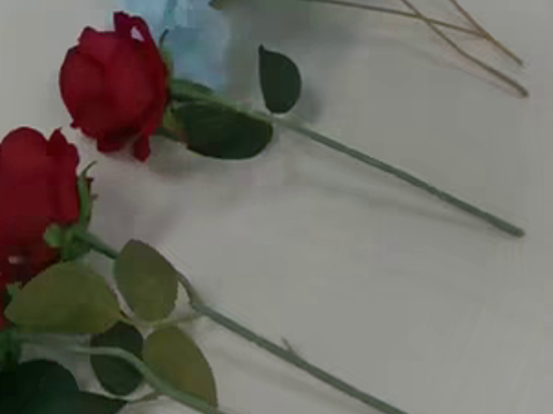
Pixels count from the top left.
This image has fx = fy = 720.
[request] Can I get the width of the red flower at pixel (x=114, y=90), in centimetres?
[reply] 6.5 centimetres.
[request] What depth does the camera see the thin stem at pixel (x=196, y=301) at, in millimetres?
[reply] 432 millimetres.
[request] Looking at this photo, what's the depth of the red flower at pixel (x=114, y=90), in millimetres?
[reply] 427 millimetres.
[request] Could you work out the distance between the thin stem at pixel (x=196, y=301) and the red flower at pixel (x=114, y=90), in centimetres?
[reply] 13.5 centimetres.
